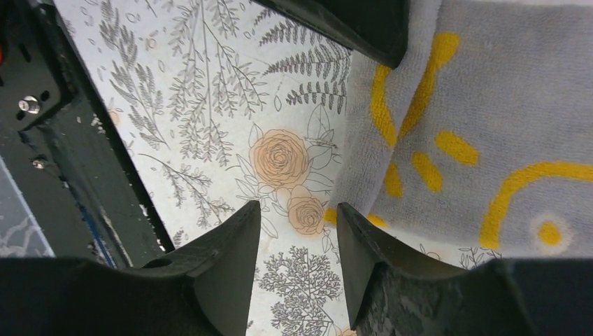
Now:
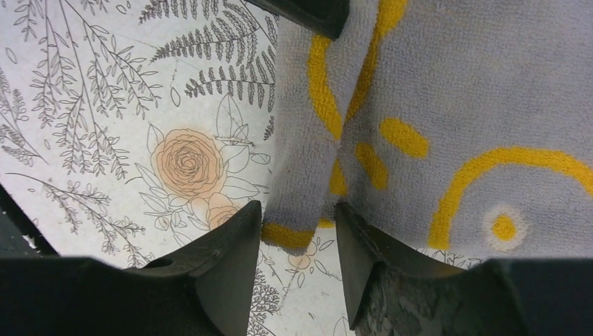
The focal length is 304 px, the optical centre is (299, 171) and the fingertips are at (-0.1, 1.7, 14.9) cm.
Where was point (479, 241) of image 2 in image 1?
[527, 244]
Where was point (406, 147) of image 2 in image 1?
[458, 155]
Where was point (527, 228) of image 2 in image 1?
[572, 236]
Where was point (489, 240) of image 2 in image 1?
[536, 243]
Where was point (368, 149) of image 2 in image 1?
[424, 157]
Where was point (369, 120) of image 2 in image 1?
[425, 133]
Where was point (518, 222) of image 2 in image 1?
[563, 230]
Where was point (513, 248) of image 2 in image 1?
[559, 253]
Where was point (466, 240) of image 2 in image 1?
[514, 241]
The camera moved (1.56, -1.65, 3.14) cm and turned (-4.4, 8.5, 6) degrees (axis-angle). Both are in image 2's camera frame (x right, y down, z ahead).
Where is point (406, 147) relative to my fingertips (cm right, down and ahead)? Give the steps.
Same point in image 1: (458, 155)
Lens distortion: small
Without the rotation = (458, 155) rotated by (4.4, -8.5, -6) degrees = (402, 120)
Parallax in y = 120 − 147 = -27 px
Pixels from centre = 120 − 171 = -51 px
Depth = (focal length × move down − pixels from centre × move ahead) / parallax = (304 × (-1.65) − (-51) × 3.14) / (-27) = (-501.6 − (-160.14)) / (-27) = -341.46 / (-27) = 12.6 cm
Right of the camera = (x − centre x) × depth / focal length = (406 − 299) × 12.6 / 304 = 4.4 cm
Down from the camera = (y − centre y) × depth / focal length = (147 − 171) × 12.6 / 304 = -1.0 cm
From the fingertips = (right, down, depth) − fingertips = (4.4, -1.0, 12.6) − (-0.1, 1.7, 14.9) = (4.5, -2.7, -2.3) cm
If I closed now, would that point be between the fingertips? no
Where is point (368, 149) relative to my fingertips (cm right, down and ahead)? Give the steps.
Same point in image 1: (424, 157)
Lens distortion: small
Without the rotation = (424, 157) rotated by (4.4, -8.5, -6) degrees = (372, 124)
Parallax in y = 124 − 149 = -25 px
Pixels from centre = 124 − 171 = -47 px
Depth = (focal length × move down − pixels from centre × move ahead) / parallax = (304 × (-1.65) − (-47) × 3.14) / (-25) = (-501.6 − (-147.58)) / (-25) = -354.02 / (-25) = 14.2 cm
Right of the camera = (x − centre x) × depth / focal length = (368 − 299) × 14.2 / 304 = 3.2 cm
Down from the camera = (y − centre y) × depth / focal length = (149 − 171) × 14.2 / 304 = -1.0 cm
From the fingertips = (right, down, depth) − fingertips = (3.2, -1.0, 14.2) − (-0.1, 1.7, 14.9) = (3.3, -2.7, -0.7) cm
If I closed now, would that point be between the fingertips? no
